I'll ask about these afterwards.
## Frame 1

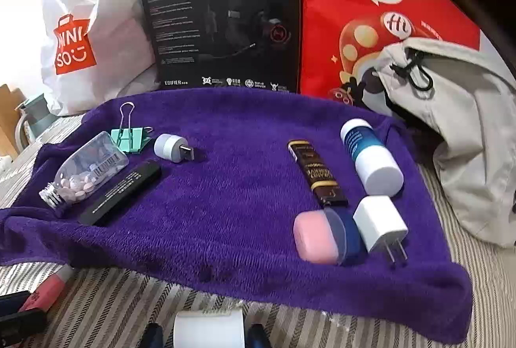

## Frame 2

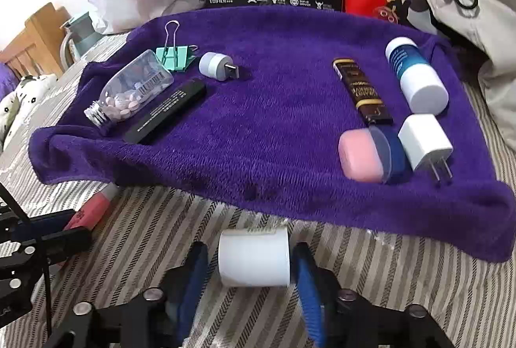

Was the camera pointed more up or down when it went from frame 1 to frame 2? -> down
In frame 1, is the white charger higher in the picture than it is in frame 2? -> no
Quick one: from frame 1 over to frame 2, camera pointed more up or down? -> down
